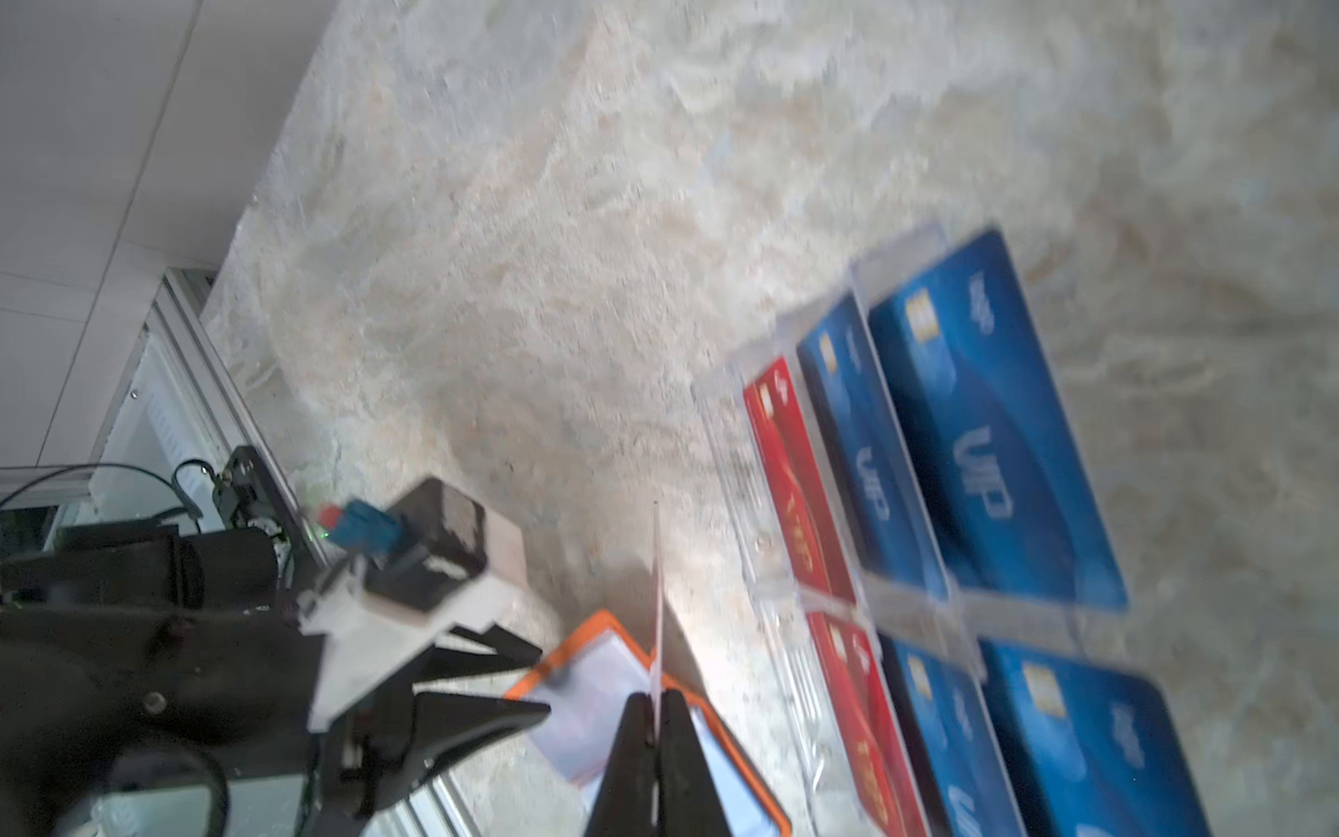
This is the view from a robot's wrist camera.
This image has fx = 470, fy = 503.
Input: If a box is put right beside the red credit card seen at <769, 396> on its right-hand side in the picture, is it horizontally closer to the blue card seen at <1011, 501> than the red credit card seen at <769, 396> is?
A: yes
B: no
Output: A: yes
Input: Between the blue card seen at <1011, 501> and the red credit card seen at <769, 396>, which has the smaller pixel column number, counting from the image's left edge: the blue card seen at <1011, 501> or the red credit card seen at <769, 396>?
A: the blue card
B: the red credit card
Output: B: the red credit card
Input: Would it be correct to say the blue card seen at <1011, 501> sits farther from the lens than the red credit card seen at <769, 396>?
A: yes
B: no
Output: B: no
